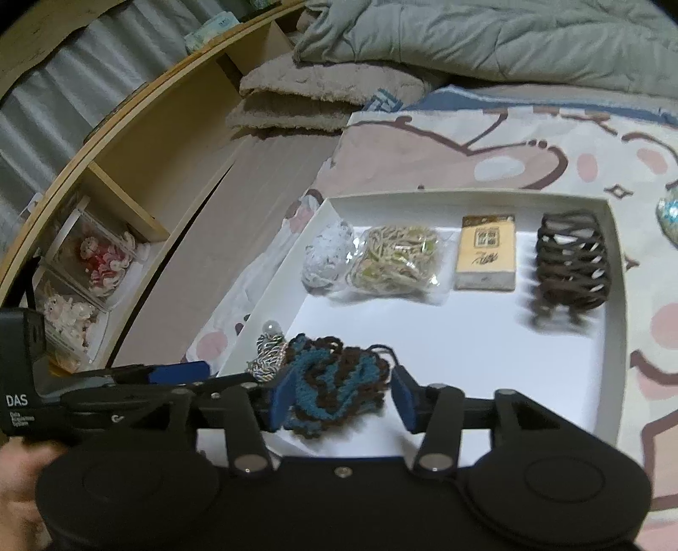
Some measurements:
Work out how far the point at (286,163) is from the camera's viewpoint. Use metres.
0.599 m.
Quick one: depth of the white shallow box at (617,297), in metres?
0.167 m.
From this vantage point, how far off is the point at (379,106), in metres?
0.500 m.
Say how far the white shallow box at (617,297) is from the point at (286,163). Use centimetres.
60.1 cm.
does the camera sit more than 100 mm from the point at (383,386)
Yes.
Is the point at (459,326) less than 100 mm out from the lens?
No.
